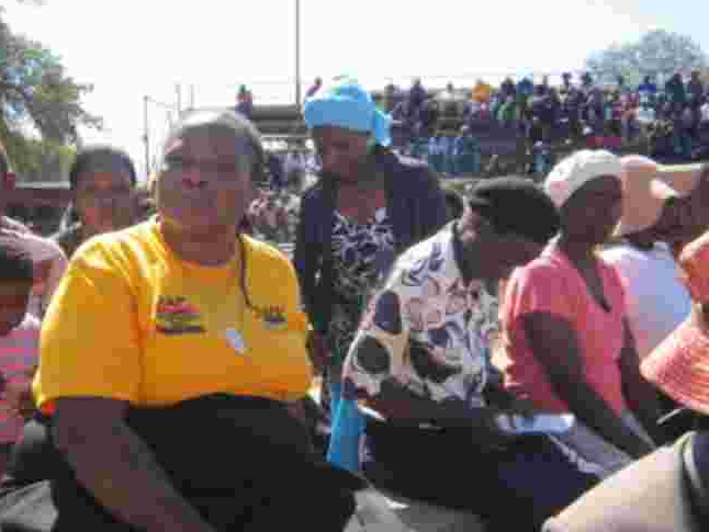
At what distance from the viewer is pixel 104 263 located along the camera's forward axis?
2.08 meters

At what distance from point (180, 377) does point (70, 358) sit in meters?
0.25

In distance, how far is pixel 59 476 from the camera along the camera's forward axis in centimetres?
197

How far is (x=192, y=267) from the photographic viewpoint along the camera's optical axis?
2.25 meters

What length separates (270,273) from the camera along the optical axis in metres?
2.45

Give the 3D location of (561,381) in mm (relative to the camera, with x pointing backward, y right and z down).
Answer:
(-2963, 652, 365)

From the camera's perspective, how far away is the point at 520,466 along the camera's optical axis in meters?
2.75

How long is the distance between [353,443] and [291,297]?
2.95ft

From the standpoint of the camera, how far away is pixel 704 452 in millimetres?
1296

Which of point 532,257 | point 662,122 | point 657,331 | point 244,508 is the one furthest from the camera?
point 662,122

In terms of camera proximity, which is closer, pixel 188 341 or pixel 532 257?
pixel 188 341

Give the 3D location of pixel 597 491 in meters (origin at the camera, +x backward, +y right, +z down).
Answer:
(-1.35, 0.35, 0.33)

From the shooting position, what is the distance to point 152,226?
2344 mm

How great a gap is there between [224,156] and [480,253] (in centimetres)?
94

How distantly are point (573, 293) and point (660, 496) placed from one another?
1.93m

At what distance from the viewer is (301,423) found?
89.6 inches

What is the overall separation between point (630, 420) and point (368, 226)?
136 cm

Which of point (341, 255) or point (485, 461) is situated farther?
point (341, 255)

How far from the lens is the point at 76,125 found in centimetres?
2029

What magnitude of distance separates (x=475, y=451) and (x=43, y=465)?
1294mm

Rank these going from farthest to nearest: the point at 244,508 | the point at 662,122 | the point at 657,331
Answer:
1. the point at 662,122
2. the point at 657,331
3. the point at 244,508

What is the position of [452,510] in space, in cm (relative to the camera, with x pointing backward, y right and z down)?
(-277, 29, 73)

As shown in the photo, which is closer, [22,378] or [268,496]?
[268,496]
